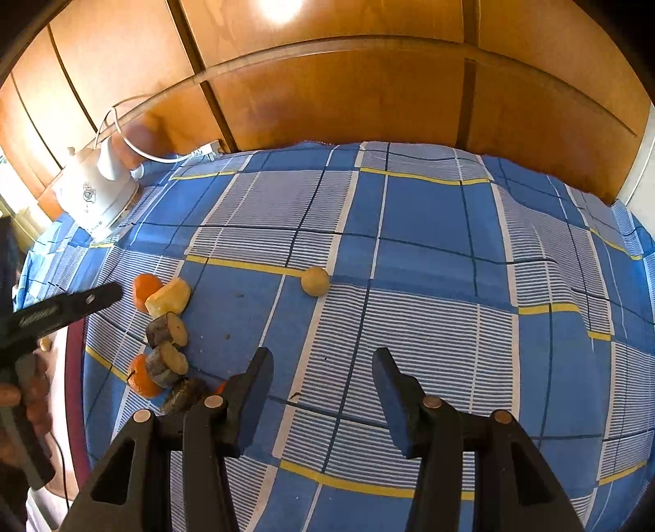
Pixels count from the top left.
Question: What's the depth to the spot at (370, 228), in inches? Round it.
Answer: About 9 in

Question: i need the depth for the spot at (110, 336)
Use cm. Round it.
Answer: About 22 cm

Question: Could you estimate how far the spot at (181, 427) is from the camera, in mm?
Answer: About 64 mm

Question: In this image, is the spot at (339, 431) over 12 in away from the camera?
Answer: No

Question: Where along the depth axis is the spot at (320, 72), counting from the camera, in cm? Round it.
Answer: About 25 cm

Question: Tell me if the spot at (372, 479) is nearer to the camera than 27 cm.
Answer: Yes

